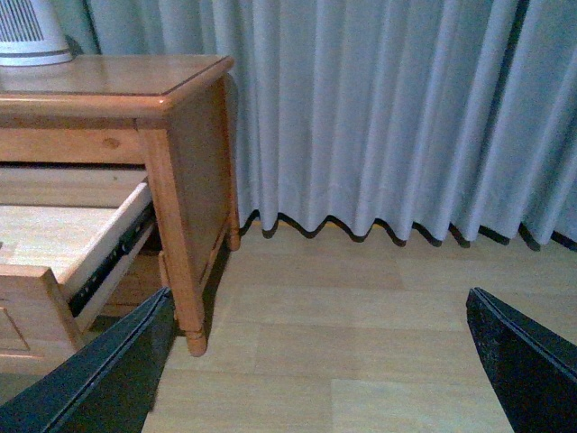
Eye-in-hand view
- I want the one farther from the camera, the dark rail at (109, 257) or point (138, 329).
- The dark rail at (109, 257)
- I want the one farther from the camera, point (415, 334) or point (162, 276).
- Point (415, 334)
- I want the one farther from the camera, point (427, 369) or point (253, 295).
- Point (253, 295)
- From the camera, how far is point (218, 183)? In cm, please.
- 76.1 centimetres
